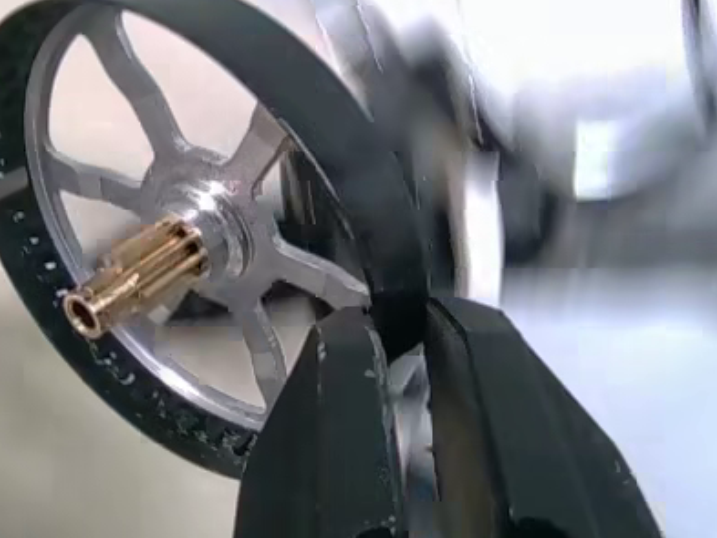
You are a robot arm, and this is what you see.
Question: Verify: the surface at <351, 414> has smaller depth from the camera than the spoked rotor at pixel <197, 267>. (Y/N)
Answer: Y

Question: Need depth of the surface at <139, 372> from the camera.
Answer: 14.3 cm

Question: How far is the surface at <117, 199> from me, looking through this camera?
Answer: 12.7 cm

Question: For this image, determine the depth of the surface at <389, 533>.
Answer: 6.3 cm

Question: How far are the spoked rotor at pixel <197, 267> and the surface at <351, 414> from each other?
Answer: 5.1 cm

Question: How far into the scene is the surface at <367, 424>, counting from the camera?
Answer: 7.0 cm

